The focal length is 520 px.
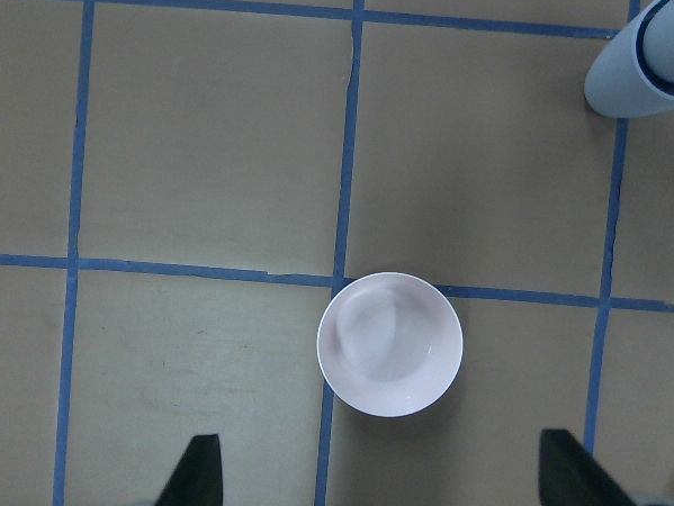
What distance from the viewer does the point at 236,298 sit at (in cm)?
47.7

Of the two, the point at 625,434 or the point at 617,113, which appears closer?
the point at 617,113

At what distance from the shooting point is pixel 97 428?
48.1cm

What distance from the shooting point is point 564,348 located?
475 mm

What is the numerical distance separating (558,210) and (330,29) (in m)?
0.262

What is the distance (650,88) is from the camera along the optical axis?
14.33 inches

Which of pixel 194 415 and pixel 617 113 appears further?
pixel 194 415

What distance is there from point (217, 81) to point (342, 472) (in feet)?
1.231

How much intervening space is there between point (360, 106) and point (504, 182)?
0.147m

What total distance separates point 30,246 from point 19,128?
0.108 m

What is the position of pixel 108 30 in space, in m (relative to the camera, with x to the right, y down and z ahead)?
(-0.206, -0.200, 0.470)

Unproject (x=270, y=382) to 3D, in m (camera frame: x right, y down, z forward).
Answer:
(-0.061, 0.120, 0.479)

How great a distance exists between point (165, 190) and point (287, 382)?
0.682ft

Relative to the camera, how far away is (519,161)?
0.471 metres

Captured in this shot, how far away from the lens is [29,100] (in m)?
0.473

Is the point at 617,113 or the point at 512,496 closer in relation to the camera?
the point at 617,113

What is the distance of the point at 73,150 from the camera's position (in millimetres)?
474

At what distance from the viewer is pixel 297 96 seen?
47.1cm

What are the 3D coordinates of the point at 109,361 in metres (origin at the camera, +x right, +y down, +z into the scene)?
(-0.209, 0.100, 0.479)

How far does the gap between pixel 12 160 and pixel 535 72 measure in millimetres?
479

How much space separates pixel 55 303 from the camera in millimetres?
478
